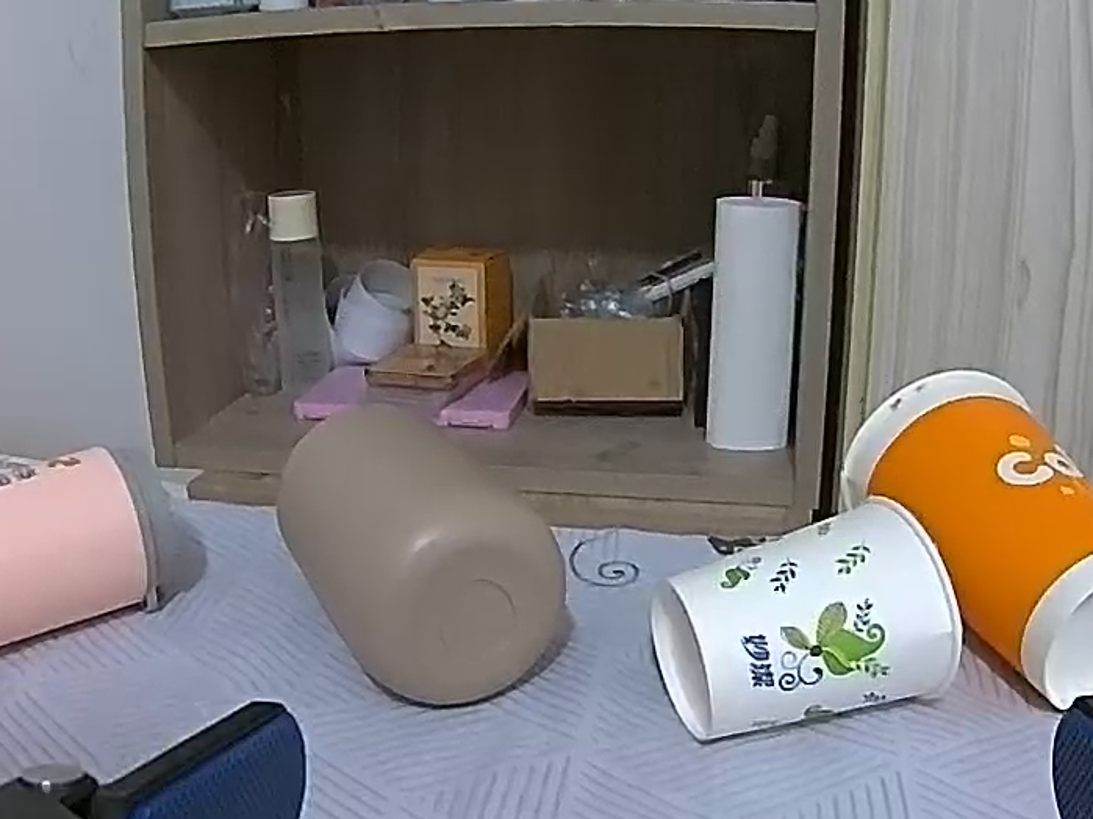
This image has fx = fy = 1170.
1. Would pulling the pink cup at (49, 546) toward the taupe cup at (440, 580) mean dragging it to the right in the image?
yes
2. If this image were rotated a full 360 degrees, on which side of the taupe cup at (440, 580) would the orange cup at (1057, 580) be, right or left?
right
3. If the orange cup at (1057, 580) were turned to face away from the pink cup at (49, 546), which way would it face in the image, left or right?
right
